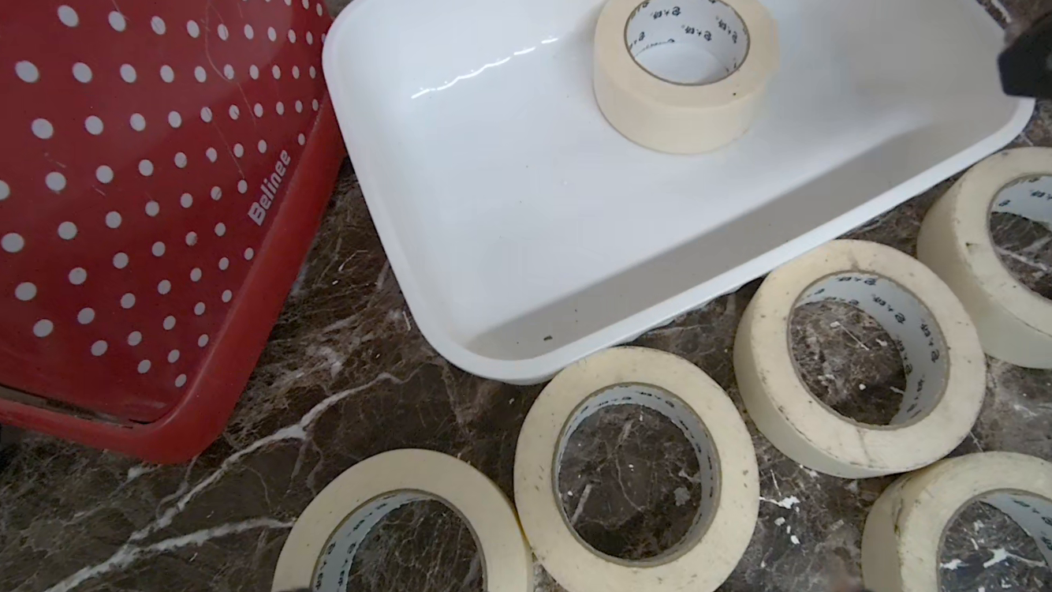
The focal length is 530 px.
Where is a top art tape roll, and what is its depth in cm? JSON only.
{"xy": [685, 34], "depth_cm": 37.9}
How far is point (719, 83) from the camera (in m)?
0.321
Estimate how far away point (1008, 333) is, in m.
0.284
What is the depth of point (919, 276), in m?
0.284
